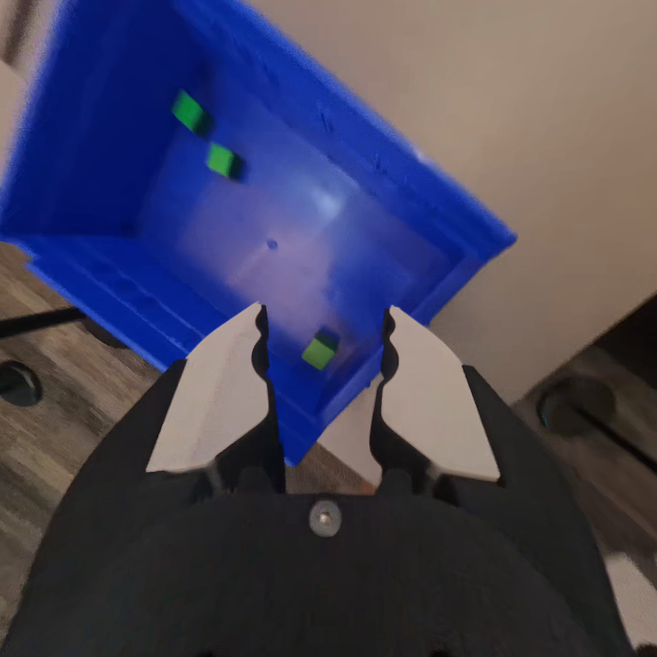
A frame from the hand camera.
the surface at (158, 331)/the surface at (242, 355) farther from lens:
surface at (158, 331)
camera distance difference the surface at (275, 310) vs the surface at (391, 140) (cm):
13.6
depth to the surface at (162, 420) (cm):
7.0
